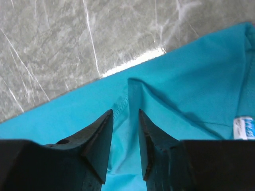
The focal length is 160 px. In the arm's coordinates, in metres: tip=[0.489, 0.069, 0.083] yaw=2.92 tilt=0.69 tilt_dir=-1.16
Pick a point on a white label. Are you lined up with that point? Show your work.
White label: at (243, 127)
Going straight down, the gripper lands at: (147, 95)
Offset right in the picture ~ 0.108 m
Offset up in the picture ~ -0.023 m
Picture right, in the arm's axes = (cos(yaw), sin(yaw)) = (cos(2.92), sin(2.92)) = (-0.976, 0.220)
Picture up, in the arm's axes = (-sin(yaw), cos(yaw)) = (-0.220, -0.976)
Move = offset right * picture right + offset up * picture up = 0.108 * (-0.976, 0.220) + (-0.023) * (-0.220, -0.976) = (-0.100, 0.046) m
Goal = tip + move = (0.489, 0.069) + (-0.100, 0.046) = (0.389, 0.115) m
Length of the move = sqrt((-0.100)**2 + 0.046**2) = 0.110 m
Lined up (within 0.02 m)? 0.110 >= 0.02, so no
